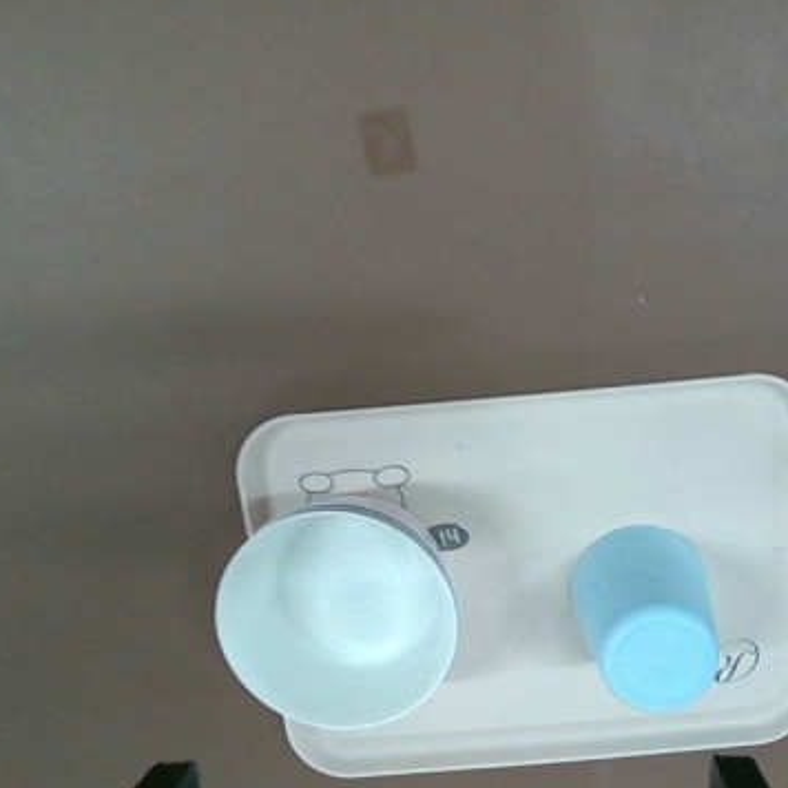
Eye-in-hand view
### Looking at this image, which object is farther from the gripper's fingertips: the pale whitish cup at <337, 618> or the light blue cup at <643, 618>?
pale whitish cup

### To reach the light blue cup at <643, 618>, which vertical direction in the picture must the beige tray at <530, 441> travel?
down

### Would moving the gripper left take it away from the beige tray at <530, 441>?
Yes

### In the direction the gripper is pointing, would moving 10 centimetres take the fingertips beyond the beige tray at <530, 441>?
No

